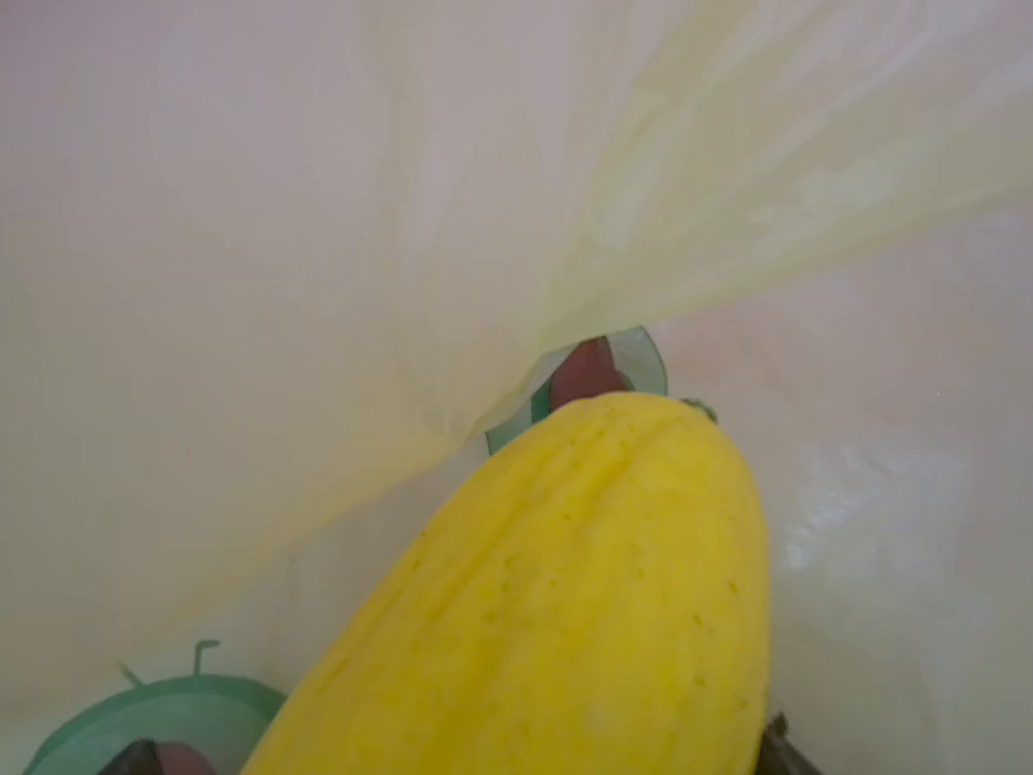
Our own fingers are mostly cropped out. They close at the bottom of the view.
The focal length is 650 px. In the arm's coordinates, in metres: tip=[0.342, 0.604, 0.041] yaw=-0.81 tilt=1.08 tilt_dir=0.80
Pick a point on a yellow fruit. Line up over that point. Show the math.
Yellow fruit: pixel (519, 650)
Spot straight below the gripper: (442, 771)
Offset right in the picture ~ 0.012 m
Offset up in the picture ~ 0.008 m
Picture right, in the arm's axes = (cos(yaw), sin(yaw)) = (cos(-0.81), sin(-0.81)) = (0.689, -0.724)
Picture up, in the arm's axes = (-sin(yaw), cos(yaw)) = (0.724, 0.689)
Move = offset right * picture right + offset up * picture up = 0.012 * (0.689, -0.724) + 0.008 * (0.724, 0.689) = (0.014, -0.003) m
Goal = tip + move = (0.342, 0.604) + (0.014, -0.003) = (0.356, 0.601) m
Length of the move = sqrt(0.014**2 + (-0.003)**2) = 0.014 m
Lined up already (within 0.02 m)? 0.014 < 0.02, so yes
